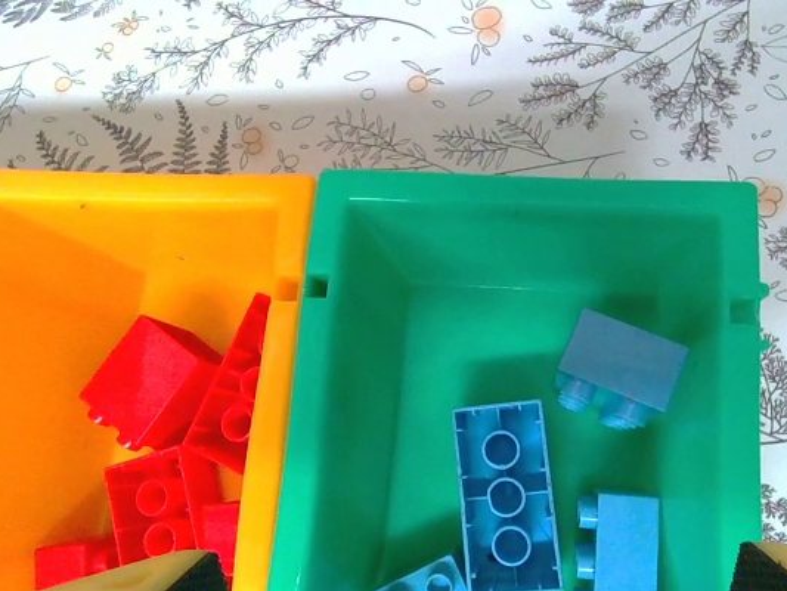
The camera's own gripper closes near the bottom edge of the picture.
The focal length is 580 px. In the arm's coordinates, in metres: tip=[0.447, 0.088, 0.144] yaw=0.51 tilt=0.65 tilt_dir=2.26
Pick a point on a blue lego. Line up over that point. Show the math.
Blue lego: pixel (508, 523)
Going straight down, the gripper lands at: (518, 521)
Gap right in the picture ≈ -0.003 m
Gap up in the picture ≈ -0.001 m
Picture right, in the arm's axes = (cos(yaw), sin(yaw)) = (cos(0.51), sin(0.51)) = (0.873, 0.488)
Picture up, in the arm's axes = (-sin(yaw), cos(yaw)) = (-0.488, 0.873)
Move = gap right * picture right + gap up * picture up = -0.003 * (0.873, 0.488) + (-0.001) * (-0.488, 0.873) = (-0.002, -0.002) m
Goal = tip + move = (0.447, 0.088) + (-0.002, -0.002) = (0.445, 0.086) m
Distance to move = sqrt((-0.002)^2 + (-0.002)^2) = 0.003 m
Already lined up (within 0.02 m)? 0.003 < 0.02, so yes
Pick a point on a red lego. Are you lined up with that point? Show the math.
Red lego: pixel (151, 383)
Going straight down, the gripper lands at: (518, 521)
Gap right in the picture ≈ -0.132 m
Gap up in the picture ≈ 0.051 m
Picture right, in the arm's axes = (cos(yaw), sin(yaw)) = (cos(0.51), sin(0.51)) = (0.873, 0.488)
Picture up, in the arm's axes = (-sin(yaw), cos(yaw)) = (-0.488, 0.873)
Move = gap right * picture right + gap up * picture up = -0.132 * (0.873, 0.488) + 0.051 * (-0.488, 0.873) = (-0.140, -0.020) m
Goal = tip + move = (0.447, 0.088) + (-0.140, -0.020) = (0.307, 0.068) m
Distance to move = sqrt((-0.140)^2 + (-0.020)^2) = 0.141 m
Lined up (within 0.02 m)? 0.141 >= 0.02, so no
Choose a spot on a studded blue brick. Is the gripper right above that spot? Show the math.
Studded blue brick: pixel (620, 368)
Going straight down, the gripper lands at: (518, 521)
Gap right in the picture ≈ 0.032 m
Gap up in the picture ≈ 0.044 m
Picture right, in the arm's axes = (cos(yaw), sin(yaw)) = (cos(0.51), sin(0.51)) = (0.873, 0.488)
Picture up, in the arm's axes = (-sin(yaw), cos(yaw)) = (-0.488, 0.873)
Move = gap right * picture right + gap up * picture up = 0.032 * (0.873, 0.488) + 0.044 * (-0.488, 0.873) = (0.006, 0.054) m
Goal = tip + move = (0.447, 0.088) + (0.006, 0.054) = (0.453, 0.142) m
Distance to move = sqrt(0.006^2 + 0.054^2) = 0.054 m
Lined up (within 0.02 m)? 0.054 >= 0.02, so no
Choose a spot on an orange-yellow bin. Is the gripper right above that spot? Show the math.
Orange-yellow bin: pixel (95, 250)
Going straight down, the gripper lands at: (518, 521)
Gap right in the picture ≈ -0.157 m
Gap up in the picture ≈ 0.103 m
Picture right, in the arm's axes = (cos(yaw), sin(yaw)) = (cos(0.51), sin(0.51)) = (0.873, 0.488)
Picture up, in the arm's axes = (-sin(yaw), cos(yaw)) = (-0.488, 0.873)
Move = gap right * picture right + gap up * picture up = -0.157 * (0.873, 0.488) + 0.103 * (-0.488, 0.873) = (-0.187, 0.013) m
Goal = tip + move = (0.447, 0.088) + (-0.187, 0.013) = (0.260, 0.101) m
Distance to move = sqrt((-0.187)^2 + 0.013^2) = 0.187 m
Lined up (within 0.02 m)? 0.187 >= 0.02, so no
